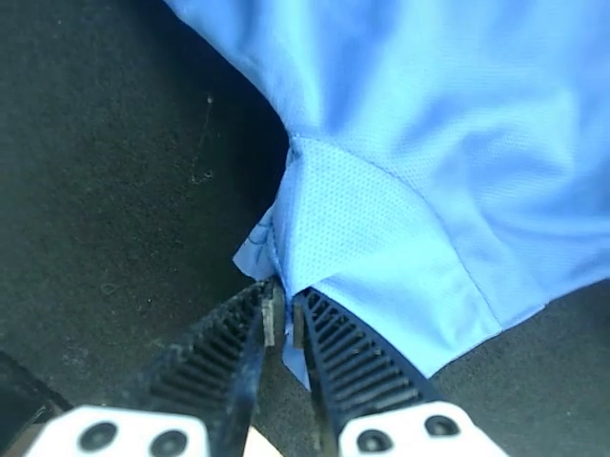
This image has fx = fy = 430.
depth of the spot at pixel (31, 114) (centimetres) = 18.4
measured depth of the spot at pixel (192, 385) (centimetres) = 8.7
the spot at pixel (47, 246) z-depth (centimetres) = 19.9
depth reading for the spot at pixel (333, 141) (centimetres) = 15.1
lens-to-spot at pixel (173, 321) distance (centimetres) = 20.9
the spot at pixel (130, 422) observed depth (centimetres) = 7.4
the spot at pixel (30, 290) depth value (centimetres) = 20.4
